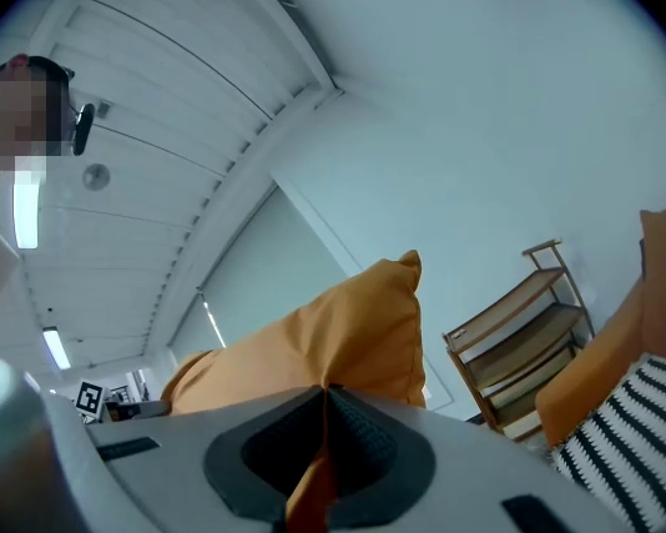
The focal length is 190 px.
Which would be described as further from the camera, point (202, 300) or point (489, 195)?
point (202, 300)

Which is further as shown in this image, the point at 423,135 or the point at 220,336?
the point at 220,336

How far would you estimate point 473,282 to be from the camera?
94.2 centimetres

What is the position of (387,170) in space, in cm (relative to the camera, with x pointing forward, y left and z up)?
(121.0, -36.6, 65.8)

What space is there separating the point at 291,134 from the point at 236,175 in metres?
0.656

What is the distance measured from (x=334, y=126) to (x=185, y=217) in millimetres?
1797

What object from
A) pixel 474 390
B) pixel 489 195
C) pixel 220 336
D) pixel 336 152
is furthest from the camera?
pixel 220 336

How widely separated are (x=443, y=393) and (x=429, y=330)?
42.4cm

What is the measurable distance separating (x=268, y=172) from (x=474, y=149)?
1714mm

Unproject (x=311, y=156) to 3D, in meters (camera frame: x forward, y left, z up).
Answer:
(1.476, 0.175, 0.919)

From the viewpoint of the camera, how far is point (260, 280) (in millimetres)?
1794

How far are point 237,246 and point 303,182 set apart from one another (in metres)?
1.069

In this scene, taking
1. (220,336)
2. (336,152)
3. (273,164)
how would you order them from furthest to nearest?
(220,336), (273,164), (336,152)

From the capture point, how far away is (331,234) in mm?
1333

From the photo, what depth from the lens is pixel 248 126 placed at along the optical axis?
4.965 feet

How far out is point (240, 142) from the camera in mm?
1589

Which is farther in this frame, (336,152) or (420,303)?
(336,152)

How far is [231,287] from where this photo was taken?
196.0 cm

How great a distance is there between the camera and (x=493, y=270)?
2.959ft

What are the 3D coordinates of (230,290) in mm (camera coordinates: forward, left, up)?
(1966, 1176, -250)

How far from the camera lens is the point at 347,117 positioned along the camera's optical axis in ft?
4.540

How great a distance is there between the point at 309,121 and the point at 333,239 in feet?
3.875

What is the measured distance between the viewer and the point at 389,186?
1.195 metres
